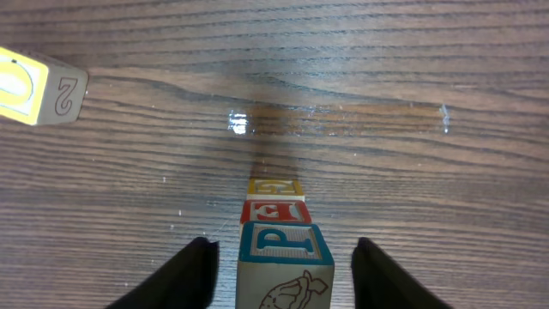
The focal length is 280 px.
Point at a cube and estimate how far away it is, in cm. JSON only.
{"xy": [285, 273], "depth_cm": 8.3}
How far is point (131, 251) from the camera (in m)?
0.176
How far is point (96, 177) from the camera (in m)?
0.166
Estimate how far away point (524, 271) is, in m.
0.188
